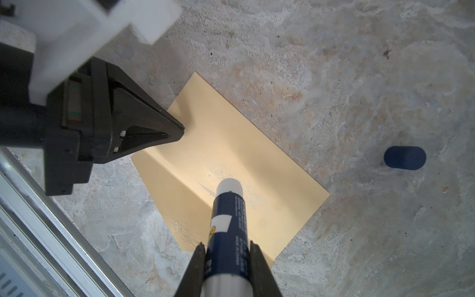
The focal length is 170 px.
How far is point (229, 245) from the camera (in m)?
0.09
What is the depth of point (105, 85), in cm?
11.3
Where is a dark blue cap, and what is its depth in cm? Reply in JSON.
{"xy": [404, 157], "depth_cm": 18.6}
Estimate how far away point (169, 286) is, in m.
0.23
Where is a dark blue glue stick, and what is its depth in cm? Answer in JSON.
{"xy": [229, 218], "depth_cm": 10.1}
